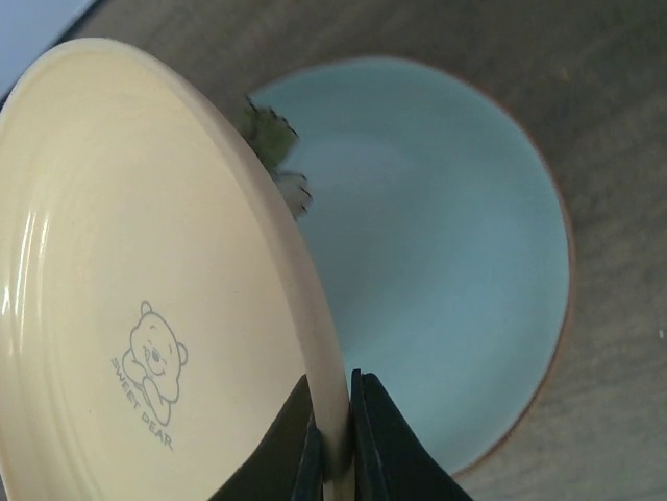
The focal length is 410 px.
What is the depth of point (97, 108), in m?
0.14
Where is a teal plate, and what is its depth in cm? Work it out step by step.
Location: (436, 229)
Edges: (376, 57), (505, 436)
Size in pixels = √((505 − 376)² + (436 − 57)²) = 400 px
Physical size ≈ 19.2 cm
Distance from the camera = focal length × physical size / size in pixels = 410 × 19.2 / 400 = 19.7 cm
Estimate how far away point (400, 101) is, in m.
0.20
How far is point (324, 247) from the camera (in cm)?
21.5
